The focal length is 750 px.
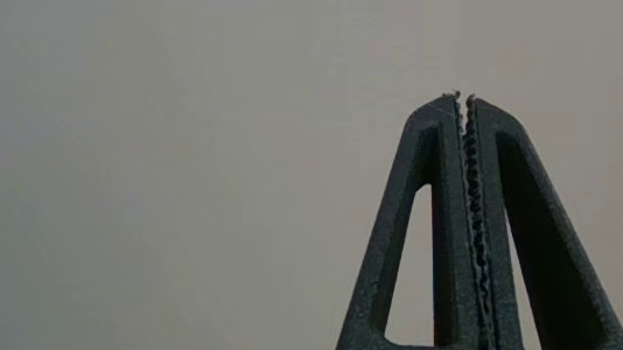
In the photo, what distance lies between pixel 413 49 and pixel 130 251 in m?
0.288

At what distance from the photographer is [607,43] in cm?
48.1

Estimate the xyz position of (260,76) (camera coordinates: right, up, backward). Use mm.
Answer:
(-33, 67, -517)

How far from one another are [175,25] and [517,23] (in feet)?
0.729

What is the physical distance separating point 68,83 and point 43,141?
0.056 m

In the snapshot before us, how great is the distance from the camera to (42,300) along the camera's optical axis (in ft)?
2.181

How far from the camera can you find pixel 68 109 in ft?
1.787

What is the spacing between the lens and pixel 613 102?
0.508 metres

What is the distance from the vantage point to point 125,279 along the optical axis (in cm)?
64.4

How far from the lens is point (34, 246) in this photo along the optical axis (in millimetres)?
627

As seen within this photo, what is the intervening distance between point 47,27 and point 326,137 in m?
0.198

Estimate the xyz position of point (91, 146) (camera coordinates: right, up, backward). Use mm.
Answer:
(-157, 21, -563)

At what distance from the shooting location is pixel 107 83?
530mm

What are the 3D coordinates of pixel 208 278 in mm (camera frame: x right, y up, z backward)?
(-84, -86, -638)

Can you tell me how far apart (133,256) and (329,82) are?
0.754 ft

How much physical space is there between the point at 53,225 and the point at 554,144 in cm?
39.0

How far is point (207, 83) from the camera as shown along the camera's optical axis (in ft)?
1.720

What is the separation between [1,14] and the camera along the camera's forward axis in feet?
1.655
